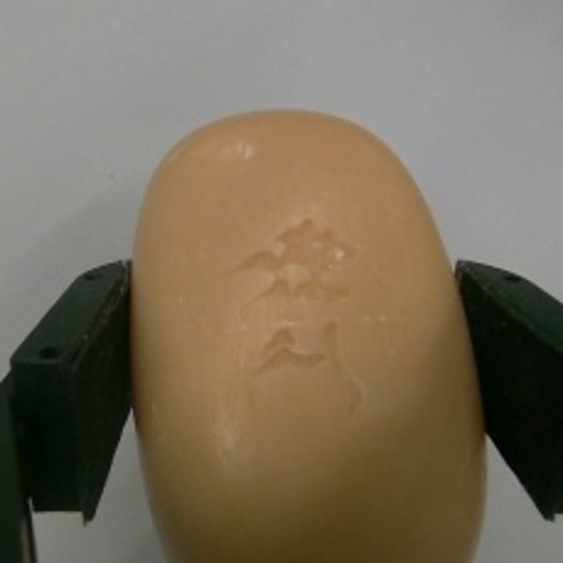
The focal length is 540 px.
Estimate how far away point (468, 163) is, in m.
0.18
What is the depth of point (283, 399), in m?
0.07
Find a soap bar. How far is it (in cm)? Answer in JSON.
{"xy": [308, 401], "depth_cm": 7.2}
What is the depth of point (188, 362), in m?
0.08
